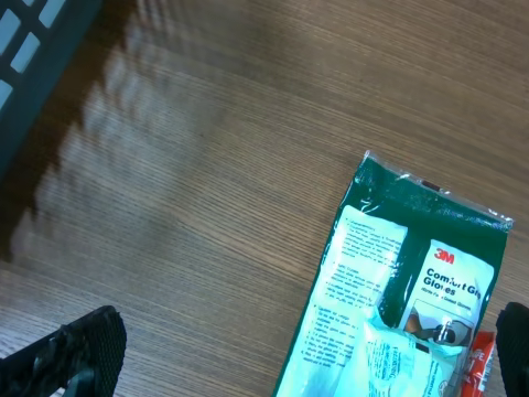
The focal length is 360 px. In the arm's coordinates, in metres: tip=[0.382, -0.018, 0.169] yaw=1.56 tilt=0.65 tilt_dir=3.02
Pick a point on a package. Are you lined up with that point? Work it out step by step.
Package: at (412, 258)
Spot straight below the gripper: (289, 289)
Gap right in the picture ≈ 0.092 m
Gap up in the picture ≈ 0.024 m
Picture right, in the arm's axes = (cos(yaw), sin(yaw)) = (cos(1.56), sin(1.56)) = (0.011, 1.000)
Picture up, in the arm's axes = (-sin(yaw), cos(yaw)) = (-1.000, 0.011)
Move = gap right · picture right + gap up · picture up = 0.092 · (0.011, 1.000) + 0.024 · (-1.000, 0.011) = (-0.023, 0.092) m
Goal = tip + move = (0.382, -0.018) + (-0.023, 0.092) = (0.359, 0.074) m
Distance to move = √((-0.023)² + 0.092²) = 0.095 m
Lined up (within 0.02 m)? 0.095 ≥ 0.02, so no
